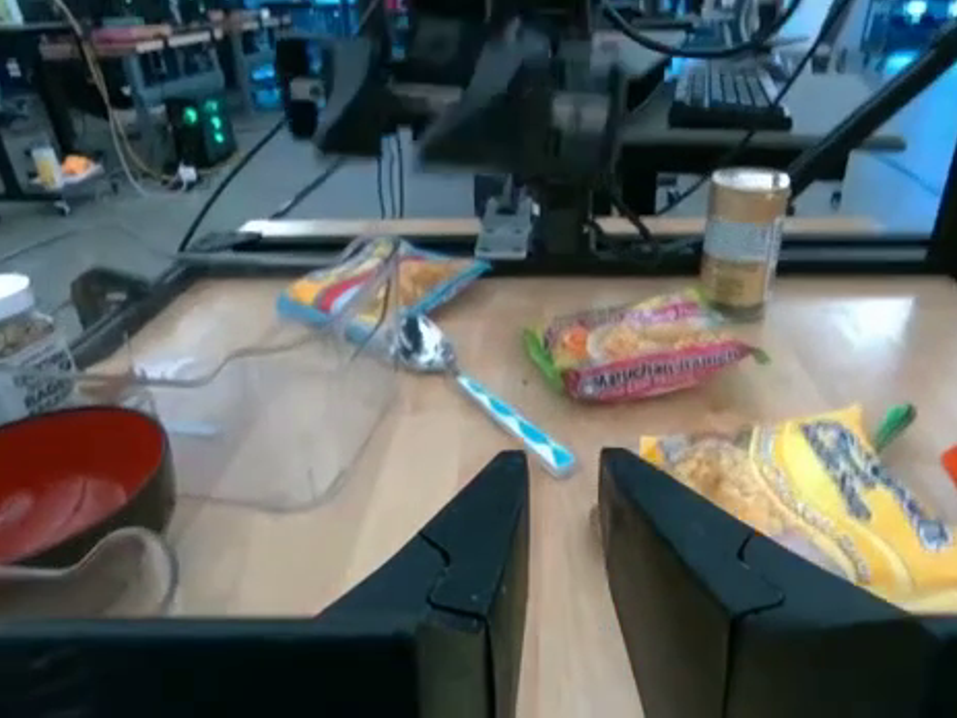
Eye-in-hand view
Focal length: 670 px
Operator: The red bowl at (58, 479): how far above or below the gripper axis, as the wrist camera sees it? Answer in a sentence.
Robot: Go 115mm down.
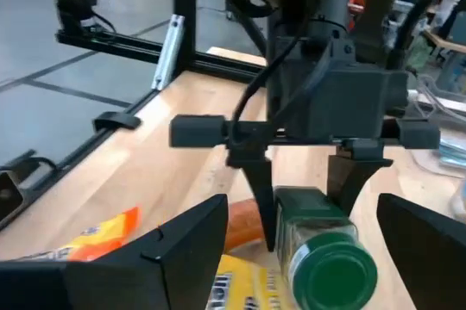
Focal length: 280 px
Operator: The green-lidded jar: how far above or below the gripper axis, as the wrist camera sees it? Answer in a sentence.
Robot: Go 42mm down.
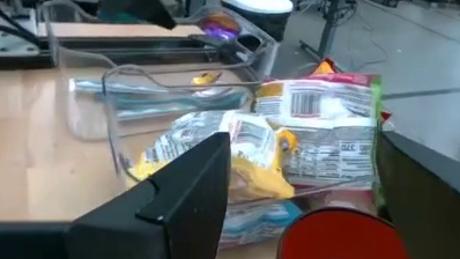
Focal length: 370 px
Operator: The red bowl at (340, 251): how far above or below the gripper axis, as the wrist camera sees it? Answer in a sentence.
Robot: Go 160mm down.
